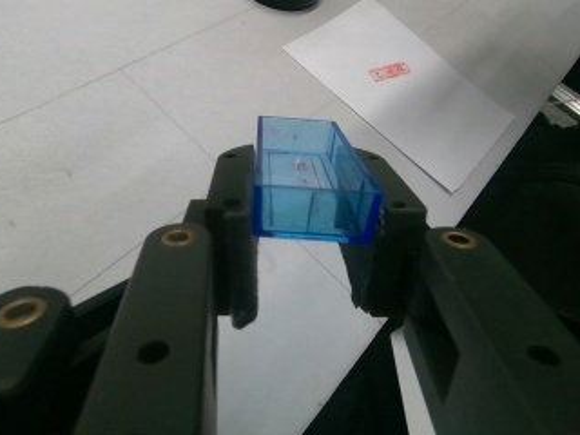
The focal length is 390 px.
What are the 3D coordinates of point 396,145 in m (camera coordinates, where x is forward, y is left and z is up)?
(0.255, -0.067, 0.046)

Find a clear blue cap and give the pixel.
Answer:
(312, 182)

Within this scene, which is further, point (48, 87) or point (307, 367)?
point (48, 87)

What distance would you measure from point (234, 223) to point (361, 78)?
0.22 meters

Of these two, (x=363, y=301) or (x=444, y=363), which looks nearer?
(x=444, y=363)

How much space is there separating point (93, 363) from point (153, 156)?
0.15 metres

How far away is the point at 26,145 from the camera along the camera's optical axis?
182 mm

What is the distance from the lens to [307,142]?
0.13 metres

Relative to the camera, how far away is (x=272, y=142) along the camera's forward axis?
12.8 centimetres

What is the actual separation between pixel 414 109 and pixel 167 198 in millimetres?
180

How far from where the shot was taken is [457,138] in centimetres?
27.5

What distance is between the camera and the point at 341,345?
0.606 ft

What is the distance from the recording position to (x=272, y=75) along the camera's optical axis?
0.827 feet

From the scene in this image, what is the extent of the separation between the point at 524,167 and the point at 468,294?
270 millimetres

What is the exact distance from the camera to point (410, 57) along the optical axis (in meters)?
0.30

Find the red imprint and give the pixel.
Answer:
[392,69]

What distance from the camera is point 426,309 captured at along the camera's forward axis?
0.276 feet

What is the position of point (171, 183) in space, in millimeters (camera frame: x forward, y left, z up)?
(196, 60, 17)

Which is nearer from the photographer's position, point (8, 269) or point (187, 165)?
point (8, 269)
